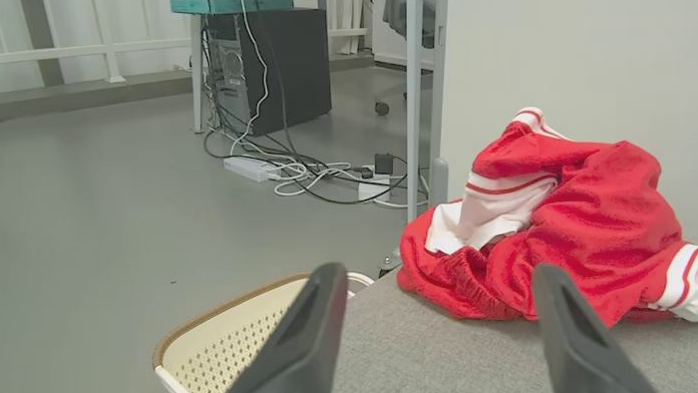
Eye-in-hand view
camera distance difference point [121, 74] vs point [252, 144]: 0.63 m
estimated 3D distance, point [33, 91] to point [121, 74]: 0.37 m
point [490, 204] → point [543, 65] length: 0.60 m
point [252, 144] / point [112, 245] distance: 0.74 m
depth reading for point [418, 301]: 0.37 m
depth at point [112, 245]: 1.42 m
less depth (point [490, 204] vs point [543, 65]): Point [490, 204]
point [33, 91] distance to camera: 2.50 m
